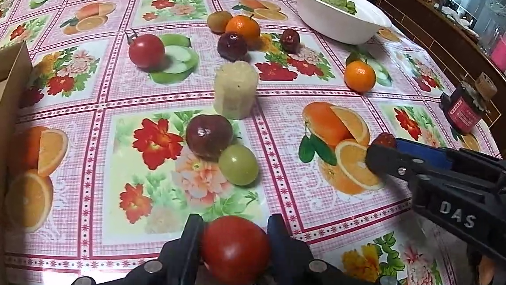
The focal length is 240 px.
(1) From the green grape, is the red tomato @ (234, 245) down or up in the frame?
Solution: down
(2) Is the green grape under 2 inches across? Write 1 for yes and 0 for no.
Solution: 1
